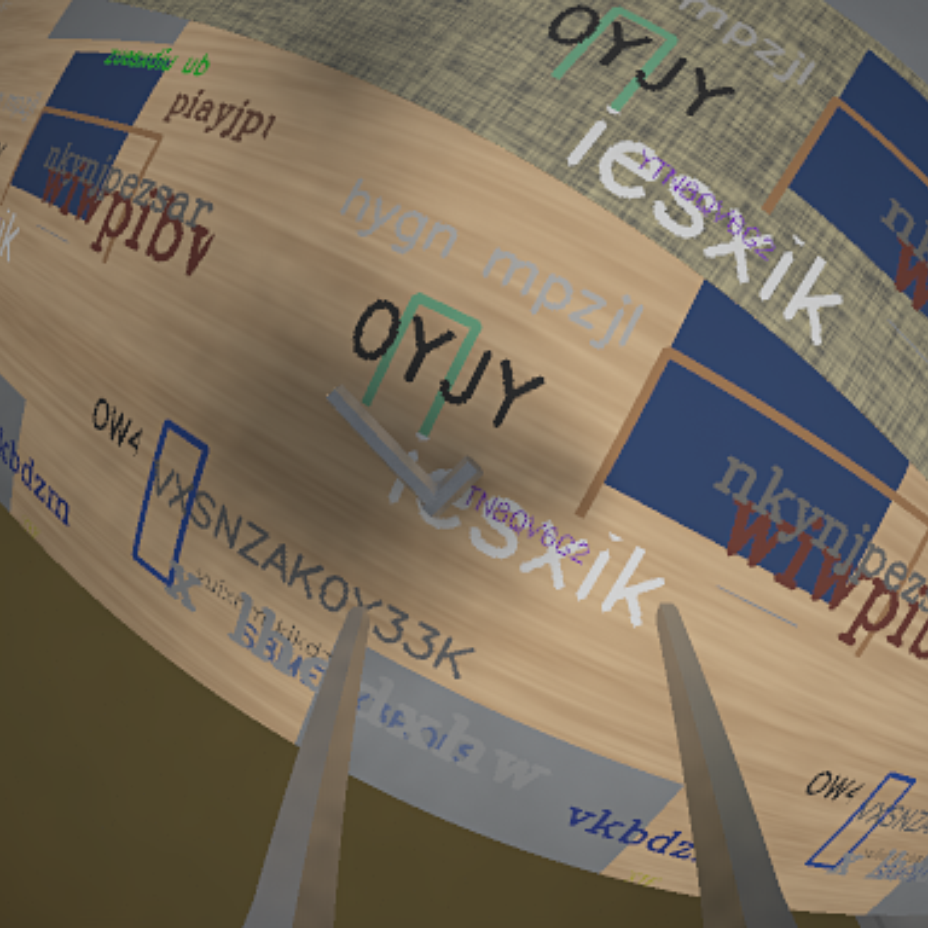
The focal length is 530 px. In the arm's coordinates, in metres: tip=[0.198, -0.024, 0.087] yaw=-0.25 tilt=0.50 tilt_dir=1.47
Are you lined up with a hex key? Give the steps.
Hex key: pixel (402, 462)
Spot straight below the gripper: (523, 560)
Error right in the picture ≈ -0.031 m
Error up in the picture ≈ 0.028 m
Picture right, in the arm's axes = (cos(yaw), sin(yaw)) = (cos(-0.25), sin(-0.25)) = (0.969, -0.247)
Picture up, in the arm's axes = (-sin(yaw), cos(yaw)) = (0.247, 0.969)
Move = error right × picture right + error up × picture up = -0.031 × (0.969, -0.247) + 0.028 × (0.247, 0.969) = (-0.023, 0.035) m
Goal = tip + move = (0.198, -0.024) + (-0.023, 0.035) = (0.175, 0.011) m
Length of the move = √((-0.023)² + 0.035²) = 0.042 m
Lined up (within 0.02 m)? 0.042 ≥ 0.02, so no
